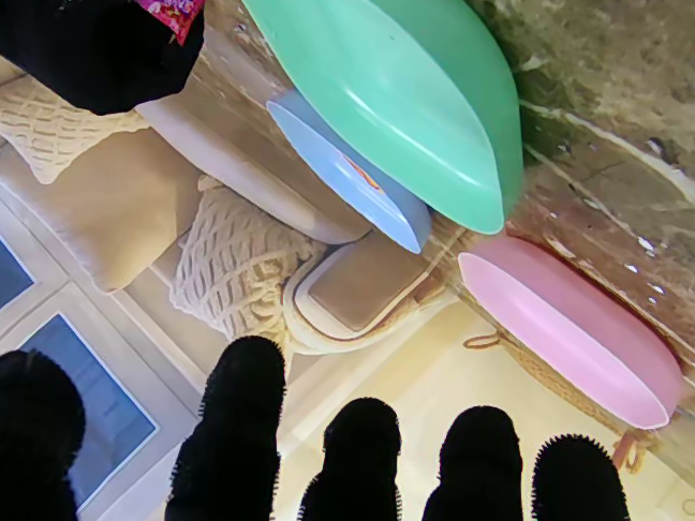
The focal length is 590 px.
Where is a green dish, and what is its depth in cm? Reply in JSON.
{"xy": [427, 135], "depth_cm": 25.2}
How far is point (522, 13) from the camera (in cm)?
15.2
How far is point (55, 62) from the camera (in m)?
0.349
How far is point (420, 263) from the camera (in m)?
0.656
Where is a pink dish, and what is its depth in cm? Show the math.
Location: (636, 368)
Edges: (475, 247), (675, 407)
Size in the image = √((675 - 475)² + (407 - 247)²) = 256 px
Actual size ≈ 11.5 cm
Depth = focal length · actual size / size in the image = 590 · 11.5 / 256 = 26.5 cm
